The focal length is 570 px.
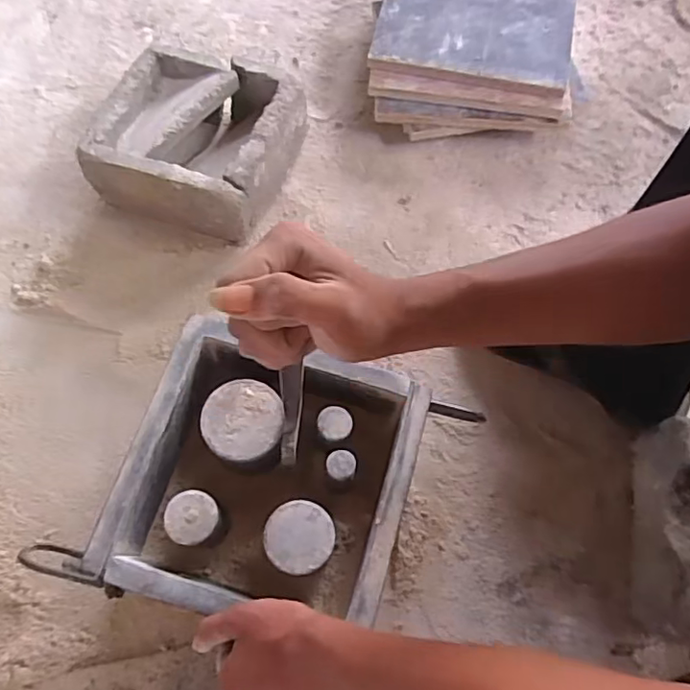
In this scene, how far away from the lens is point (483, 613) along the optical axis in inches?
22.23

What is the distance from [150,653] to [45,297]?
410 mm

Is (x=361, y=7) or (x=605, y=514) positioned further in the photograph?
(x=361, y=7)

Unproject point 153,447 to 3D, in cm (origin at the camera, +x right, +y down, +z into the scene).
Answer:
(-16.6, 8.9, 49.0)

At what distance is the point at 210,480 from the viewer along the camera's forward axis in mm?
552

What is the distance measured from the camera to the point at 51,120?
2.519 feet

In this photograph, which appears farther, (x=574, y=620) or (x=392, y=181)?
(x=392, y=181)

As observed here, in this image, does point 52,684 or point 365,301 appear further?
point 52,684

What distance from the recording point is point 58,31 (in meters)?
0.811

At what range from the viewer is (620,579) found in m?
0.582

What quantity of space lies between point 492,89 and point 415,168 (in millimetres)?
133

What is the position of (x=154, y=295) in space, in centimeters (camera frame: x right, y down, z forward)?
(-22.8, -5.9, 68.0)

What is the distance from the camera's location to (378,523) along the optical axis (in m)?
0.474

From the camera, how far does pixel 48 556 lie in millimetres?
508

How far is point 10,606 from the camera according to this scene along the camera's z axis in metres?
0.549

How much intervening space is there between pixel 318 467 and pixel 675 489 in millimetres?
344

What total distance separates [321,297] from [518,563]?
0.445m

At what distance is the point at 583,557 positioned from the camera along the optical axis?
59.1cm

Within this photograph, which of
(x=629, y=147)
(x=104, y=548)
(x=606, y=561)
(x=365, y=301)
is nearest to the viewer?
(x=365, y=301)

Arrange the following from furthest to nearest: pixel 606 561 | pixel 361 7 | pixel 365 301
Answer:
pixel 361 7
pixel 606 561
pixel 365 301

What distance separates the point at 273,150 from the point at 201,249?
5.78 inches

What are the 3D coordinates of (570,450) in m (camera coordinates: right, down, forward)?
(0.246, 0.116, 0.625)

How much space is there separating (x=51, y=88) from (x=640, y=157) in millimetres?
809
